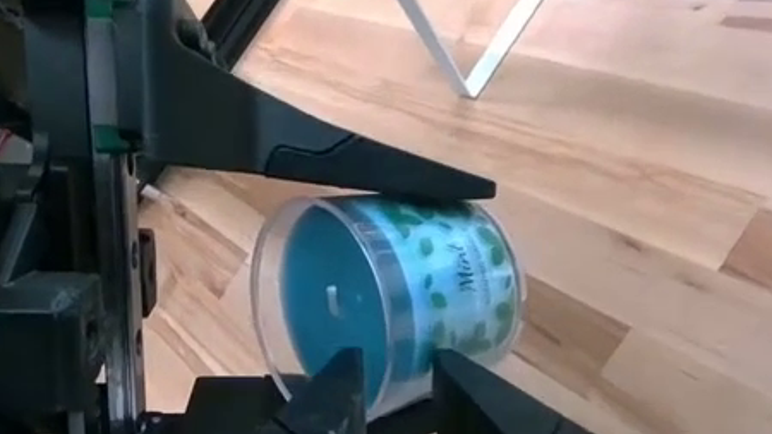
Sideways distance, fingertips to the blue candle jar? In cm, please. 0.4 left
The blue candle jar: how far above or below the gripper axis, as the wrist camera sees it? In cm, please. 1.8 up
